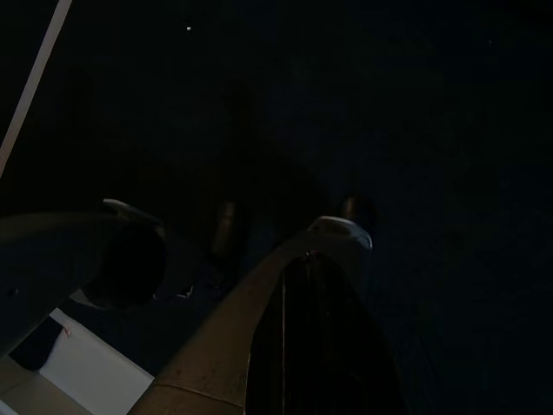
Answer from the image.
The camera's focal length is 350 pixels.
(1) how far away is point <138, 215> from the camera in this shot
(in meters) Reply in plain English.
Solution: Measured from the camera, point <138, 215> is 0.385 m away.
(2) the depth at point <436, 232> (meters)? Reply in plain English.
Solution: The depth of point <436, 232> is 0.612 m.
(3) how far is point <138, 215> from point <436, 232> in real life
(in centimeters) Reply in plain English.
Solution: The 3D distance between point <436, 232> and point <138, 215> comes to 48.8 cm.
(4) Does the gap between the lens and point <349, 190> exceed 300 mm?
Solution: yes
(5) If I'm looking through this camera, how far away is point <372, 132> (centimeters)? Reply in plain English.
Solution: The distance between the lens and point <372, 132> is 63.9 cm.
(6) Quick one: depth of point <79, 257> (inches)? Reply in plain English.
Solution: Point <79, 257> is at a depth of 10.6 in.
